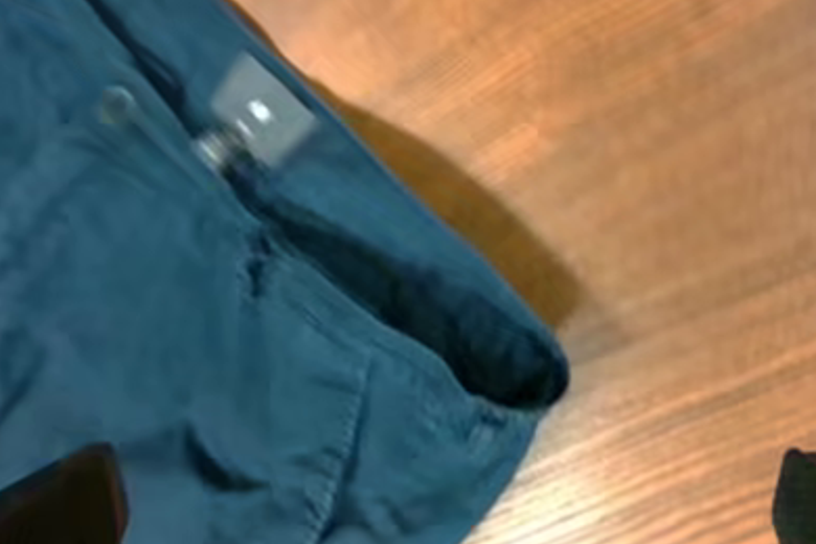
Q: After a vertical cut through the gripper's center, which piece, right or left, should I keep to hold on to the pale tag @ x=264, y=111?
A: left
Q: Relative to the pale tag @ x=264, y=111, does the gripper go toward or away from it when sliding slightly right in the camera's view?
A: away from
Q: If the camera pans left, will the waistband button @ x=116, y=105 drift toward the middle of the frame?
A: yes
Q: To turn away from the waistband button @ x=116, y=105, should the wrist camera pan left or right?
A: right
